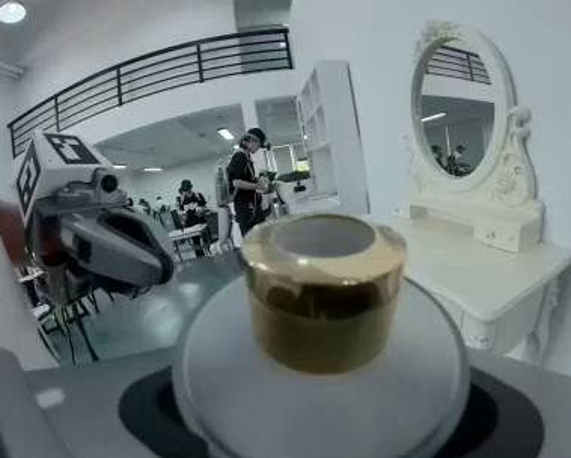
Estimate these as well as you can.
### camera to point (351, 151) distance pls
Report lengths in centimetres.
It's 178.5 centimetres away.

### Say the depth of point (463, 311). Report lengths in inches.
Close to 15.9 inches.

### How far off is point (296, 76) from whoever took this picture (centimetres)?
Depth: 367.5 centimetres.

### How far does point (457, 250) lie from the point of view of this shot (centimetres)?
61.5 centimetres from the camera.

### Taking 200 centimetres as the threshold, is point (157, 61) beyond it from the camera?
yes

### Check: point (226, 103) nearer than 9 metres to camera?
yes

